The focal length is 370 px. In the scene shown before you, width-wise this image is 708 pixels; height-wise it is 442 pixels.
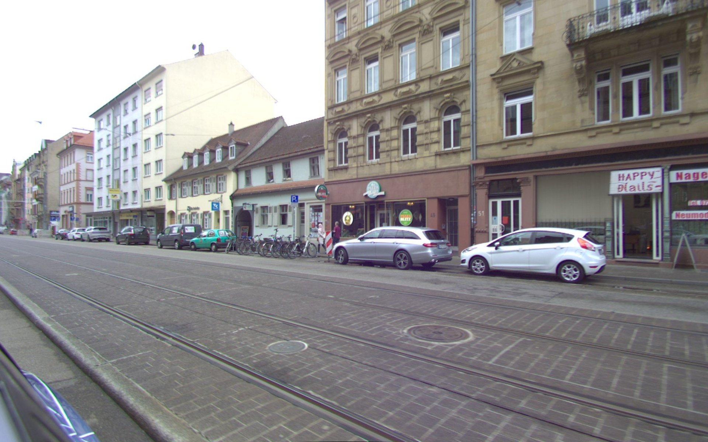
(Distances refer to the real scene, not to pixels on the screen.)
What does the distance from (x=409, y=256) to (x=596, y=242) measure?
17.3ft

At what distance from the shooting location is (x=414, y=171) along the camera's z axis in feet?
59.5

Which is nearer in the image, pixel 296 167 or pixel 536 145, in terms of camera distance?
pixel 536 145

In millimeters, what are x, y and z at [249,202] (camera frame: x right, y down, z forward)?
(-7694, -1314, 28424)

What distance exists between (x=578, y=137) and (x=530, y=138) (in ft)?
5.43

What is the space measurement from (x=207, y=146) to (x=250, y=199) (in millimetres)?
16392

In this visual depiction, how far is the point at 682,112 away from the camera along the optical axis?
11729 mm

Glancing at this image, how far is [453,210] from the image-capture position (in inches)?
734

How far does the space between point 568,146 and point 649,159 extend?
8.29 ft

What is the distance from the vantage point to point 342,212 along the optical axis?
22627mm

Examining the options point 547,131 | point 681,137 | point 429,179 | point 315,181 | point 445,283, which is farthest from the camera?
point 315,181

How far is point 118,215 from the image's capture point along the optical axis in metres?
48.3

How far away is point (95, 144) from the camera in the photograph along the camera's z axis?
56122 millimetres

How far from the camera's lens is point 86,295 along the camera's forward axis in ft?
24.2

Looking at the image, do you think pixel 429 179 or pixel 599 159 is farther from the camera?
pixel 429 179

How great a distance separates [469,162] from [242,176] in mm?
19350

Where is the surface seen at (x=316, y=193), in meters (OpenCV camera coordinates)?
(-1.83, -1.46, 21.41)

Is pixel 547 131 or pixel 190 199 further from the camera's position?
pixel 190 199

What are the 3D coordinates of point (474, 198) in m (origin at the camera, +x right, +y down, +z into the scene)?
(5.56, -0.91, 16.30)

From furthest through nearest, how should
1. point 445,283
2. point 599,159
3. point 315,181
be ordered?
point 315,181, point 599,159, point 445,283

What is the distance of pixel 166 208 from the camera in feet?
127

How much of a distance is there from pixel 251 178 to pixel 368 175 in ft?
40.2

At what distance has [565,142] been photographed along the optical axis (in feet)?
46.0
